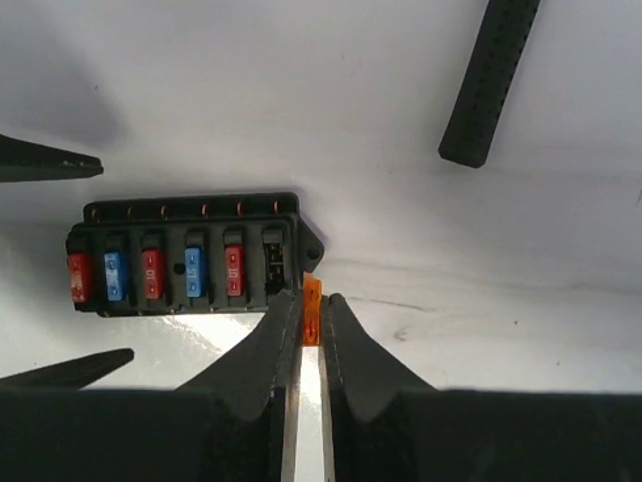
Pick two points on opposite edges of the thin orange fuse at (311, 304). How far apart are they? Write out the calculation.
True size: about 2.0 cm
Opposite edges: (311, 275), (311, 346)
Size in the image = 346 - 275 = 71 px
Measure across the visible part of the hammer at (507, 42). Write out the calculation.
True size: about 1.7 cm
Opposite edges: (480, 33), (522, 47)
Size in the image = sqrt((522 - 480)^2 + (47 - 33)^2) = 44 px
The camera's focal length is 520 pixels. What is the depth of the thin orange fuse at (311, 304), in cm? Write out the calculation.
Distance from the camera = focal length * true size / size in the image = 520 * 2.0 / 71 = 14.6 cm
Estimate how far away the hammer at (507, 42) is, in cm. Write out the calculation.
Distance from the camera = focal length * true size / size in the image = 520 * 1.7 / 44 = 20.1 cm
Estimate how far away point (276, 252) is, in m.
0.203
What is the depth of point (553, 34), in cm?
20.9
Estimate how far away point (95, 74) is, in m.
0.219
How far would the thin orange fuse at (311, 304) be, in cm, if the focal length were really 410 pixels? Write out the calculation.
Distance from the camera = focal length * true size / size in the image = 410 * 2.0 / 71 = 11.5 cm
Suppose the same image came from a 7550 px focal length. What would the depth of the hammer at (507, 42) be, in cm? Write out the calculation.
Distance from the camera = focal length * true size / size in the image = 7550 * 1.7 / 44 = 291.7 cm
